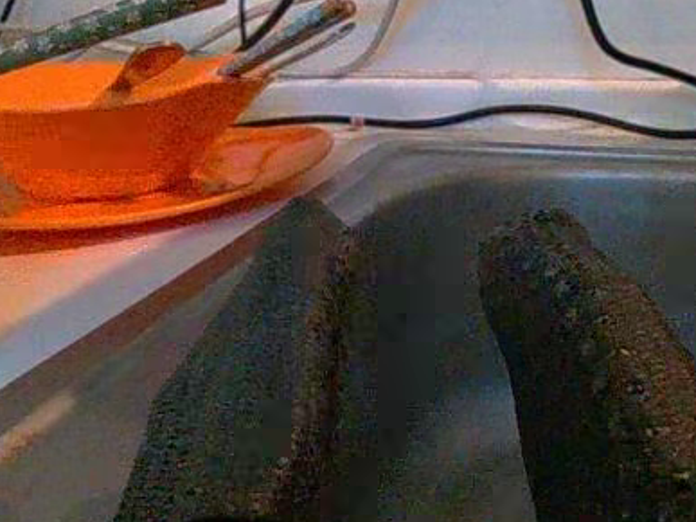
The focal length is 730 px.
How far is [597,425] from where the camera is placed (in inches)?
2.73

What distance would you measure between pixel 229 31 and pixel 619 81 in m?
0.285

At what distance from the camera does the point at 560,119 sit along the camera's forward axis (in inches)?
18.76

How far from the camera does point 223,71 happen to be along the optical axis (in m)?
0.339

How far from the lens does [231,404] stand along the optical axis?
0.216ft

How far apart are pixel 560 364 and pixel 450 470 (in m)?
0.352

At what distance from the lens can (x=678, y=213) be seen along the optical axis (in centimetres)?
39.7

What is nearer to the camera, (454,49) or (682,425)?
(682,425)

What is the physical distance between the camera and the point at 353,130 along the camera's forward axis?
0.508m

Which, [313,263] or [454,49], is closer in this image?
[313,263]

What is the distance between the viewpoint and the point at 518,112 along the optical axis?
0.485m

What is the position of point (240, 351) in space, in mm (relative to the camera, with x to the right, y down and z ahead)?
(-10, 8, 71)

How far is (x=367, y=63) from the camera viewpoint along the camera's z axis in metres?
0.518

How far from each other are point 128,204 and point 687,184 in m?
0.297

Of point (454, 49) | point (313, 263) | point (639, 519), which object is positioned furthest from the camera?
point (454, 49)

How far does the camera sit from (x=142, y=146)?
34.0cm

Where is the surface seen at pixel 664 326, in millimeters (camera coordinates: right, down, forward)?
(32, 7, 74)

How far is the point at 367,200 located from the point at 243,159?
0.075 metres

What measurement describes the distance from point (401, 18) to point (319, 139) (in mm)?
139

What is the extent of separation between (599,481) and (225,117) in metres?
0.320

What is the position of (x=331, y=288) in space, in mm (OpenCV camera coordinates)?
(-2, 3, 83)

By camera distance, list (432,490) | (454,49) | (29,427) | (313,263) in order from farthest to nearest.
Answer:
(454,49)
(432,490)
(29,427)
(313,263)

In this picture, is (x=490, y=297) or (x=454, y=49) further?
(x=454, y=49)
